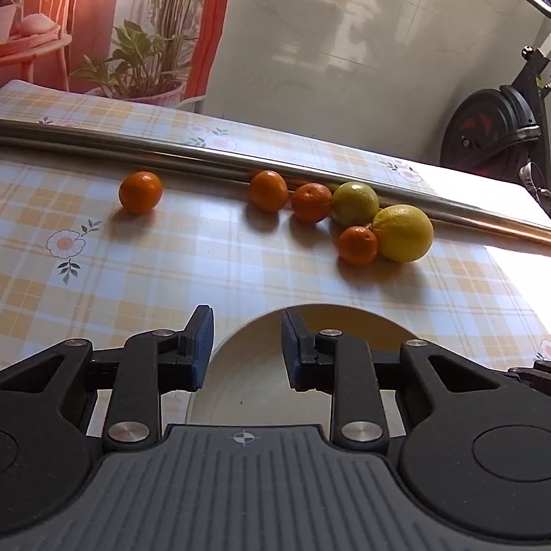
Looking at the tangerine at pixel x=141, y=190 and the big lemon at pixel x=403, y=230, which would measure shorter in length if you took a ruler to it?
tangerine
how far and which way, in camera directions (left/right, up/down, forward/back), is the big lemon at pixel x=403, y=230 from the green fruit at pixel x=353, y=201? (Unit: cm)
right 4.0, then down 2.7, then back 2.9
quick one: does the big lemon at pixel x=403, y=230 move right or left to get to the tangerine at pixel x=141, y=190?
left
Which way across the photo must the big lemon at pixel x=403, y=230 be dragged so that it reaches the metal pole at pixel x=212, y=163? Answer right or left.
left
